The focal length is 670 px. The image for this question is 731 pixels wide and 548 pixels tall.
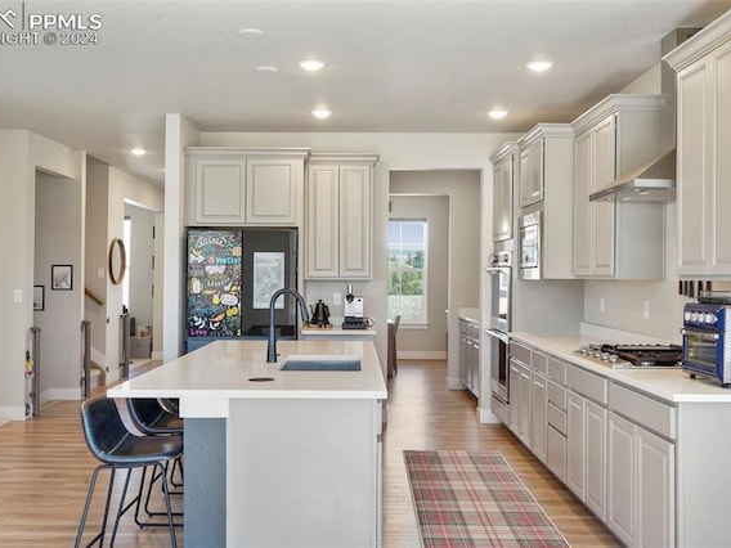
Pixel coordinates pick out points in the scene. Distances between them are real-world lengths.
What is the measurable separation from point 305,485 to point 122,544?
1211 mm

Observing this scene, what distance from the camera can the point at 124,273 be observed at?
8.67 metres

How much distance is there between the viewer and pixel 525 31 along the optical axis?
3.65m

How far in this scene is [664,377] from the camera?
119 inches

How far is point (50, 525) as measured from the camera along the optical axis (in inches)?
138

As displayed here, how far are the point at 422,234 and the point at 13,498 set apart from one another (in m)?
8.30

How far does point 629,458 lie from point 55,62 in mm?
3985

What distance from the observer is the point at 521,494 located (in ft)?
13.5

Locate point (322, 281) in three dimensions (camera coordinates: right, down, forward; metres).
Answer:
(-0.41, 0.07, 6.26)

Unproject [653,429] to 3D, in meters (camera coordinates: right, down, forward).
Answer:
(1.21, 0.65, 2.83)

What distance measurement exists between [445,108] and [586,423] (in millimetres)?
2833

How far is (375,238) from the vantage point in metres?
6.35

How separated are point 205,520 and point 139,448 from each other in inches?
18.1

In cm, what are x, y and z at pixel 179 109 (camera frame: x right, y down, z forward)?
(-152, -134, 544)

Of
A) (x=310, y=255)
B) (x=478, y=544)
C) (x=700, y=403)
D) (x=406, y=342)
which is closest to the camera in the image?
(x=700, y=403)

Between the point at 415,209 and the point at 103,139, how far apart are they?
5.73m

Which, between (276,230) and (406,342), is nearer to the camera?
(276,230)

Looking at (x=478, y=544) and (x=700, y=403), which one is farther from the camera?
(x=478, y=544)

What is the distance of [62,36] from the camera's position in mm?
3712

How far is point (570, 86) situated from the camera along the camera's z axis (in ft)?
15.8

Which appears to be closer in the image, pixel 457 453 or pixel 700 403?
pixel 700 403

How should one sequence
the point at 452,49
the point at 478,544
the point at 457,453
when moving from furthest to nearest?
the point at 457,453 > the point at 452,49 > the point at 478,544

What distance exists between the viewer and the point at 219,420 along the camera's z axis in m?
2.73
